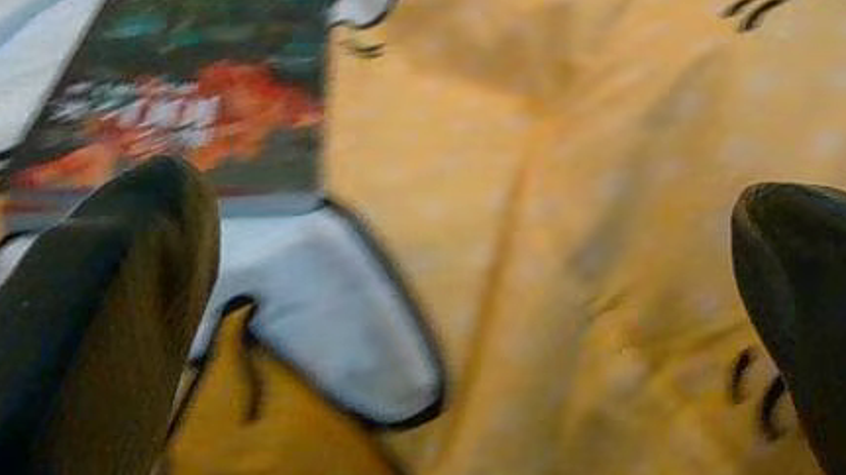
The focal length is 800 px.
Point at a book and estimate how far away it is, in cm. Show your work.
Pixel: (203, 77)
Opposite edges: (38, 110), (322, 110)
Size in the image = 322 − 38 = 284 px
Actual size ≈ 13.8 cm
Depth = focal length × actual size ÷ size in the image = 800 × 13.8 ÷ 284 = 38.9 cm
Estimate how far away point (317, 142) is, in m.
0.368
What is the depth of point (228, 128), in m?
0.373
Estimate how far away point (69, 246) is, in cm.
7.4
